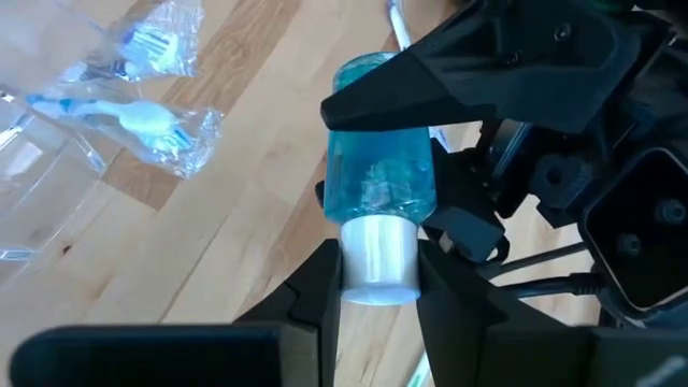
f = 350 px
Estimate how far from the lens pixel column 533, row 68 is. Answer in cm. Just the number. 9.7
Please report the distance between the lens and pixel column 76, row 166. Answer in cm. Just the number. 23.8
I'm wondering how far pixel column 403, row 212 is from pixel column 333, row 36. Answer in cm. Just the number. 30.1
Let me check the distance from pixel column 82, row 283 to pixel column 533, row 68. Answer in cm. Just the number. 27.7
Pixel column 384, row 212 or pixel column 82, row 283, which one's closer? pixel column 384, row 212
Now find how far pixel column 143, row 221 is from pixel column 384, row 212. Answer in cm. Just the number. 21.9
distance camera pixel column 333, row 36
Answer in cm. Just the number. 34.6
